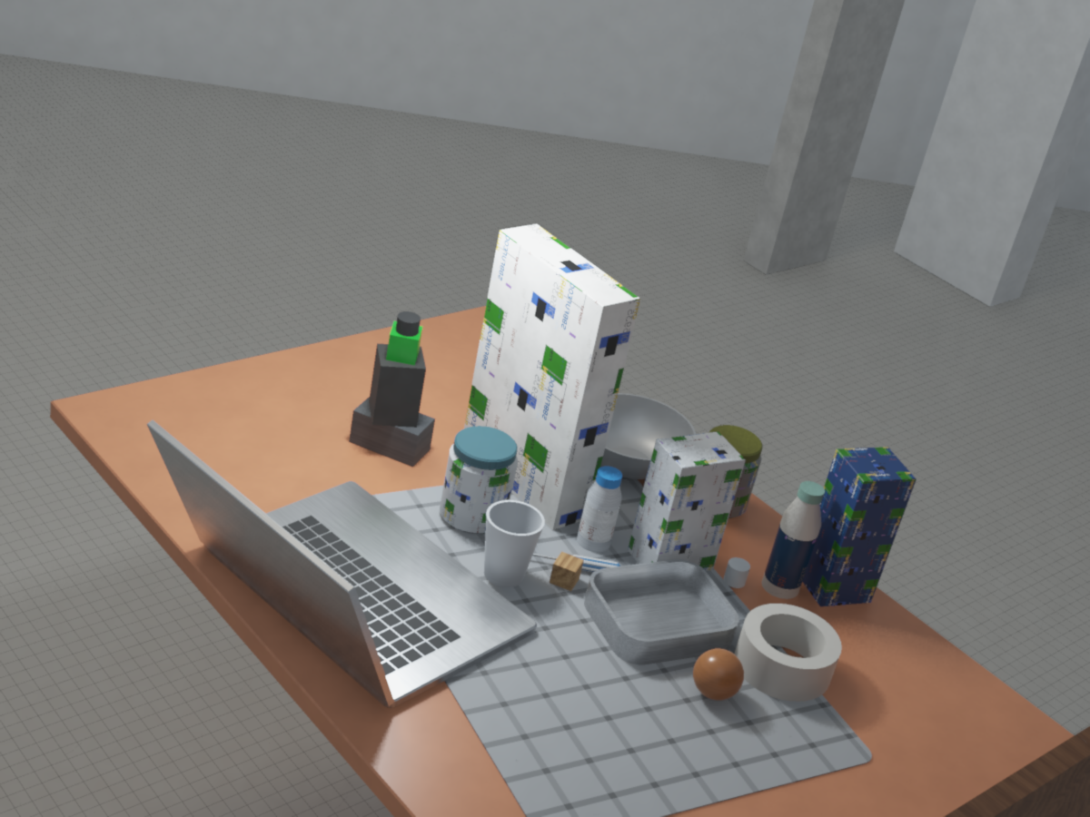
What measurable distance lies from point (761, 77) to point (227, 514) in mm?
3656

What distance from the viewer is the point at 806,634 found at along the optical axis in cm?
178.6

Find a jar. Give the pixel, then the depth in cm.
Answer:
[477,477], 183.7 cm

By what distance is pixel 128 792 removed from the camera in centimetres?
233.9

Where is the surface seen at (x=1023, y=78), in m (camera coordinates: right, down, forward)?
(1.293, -0.893, 4.183)

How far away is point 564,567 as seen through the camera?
181.3 centimetres

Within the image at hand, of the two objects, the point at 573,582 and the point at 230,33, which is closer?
the point at 573,582

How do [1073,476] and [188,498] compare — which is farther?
[1073,476]

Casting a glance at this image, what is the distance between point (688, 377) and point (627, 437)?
5.421ft

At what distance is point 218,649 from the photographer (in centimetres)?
264.0

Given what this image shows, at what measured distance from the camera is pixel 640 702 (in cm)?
168.0

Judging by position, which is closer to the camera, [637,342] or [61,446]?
[61,446]

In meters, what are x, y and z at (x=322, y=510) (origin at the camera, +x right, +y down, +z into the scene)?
(-0.266, 0.122, 1.852)

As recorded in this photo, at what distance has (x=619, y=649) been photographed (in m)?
1.733

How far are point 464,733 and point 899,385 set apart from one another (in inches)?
100.44

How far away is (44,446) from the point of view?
3.045 metres

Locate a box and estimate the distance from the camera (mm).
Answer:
(550, 367), 1858 mm

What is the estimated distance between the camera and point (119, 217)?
3.932 meters

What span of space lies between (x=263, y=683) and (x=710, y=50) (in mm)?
2936
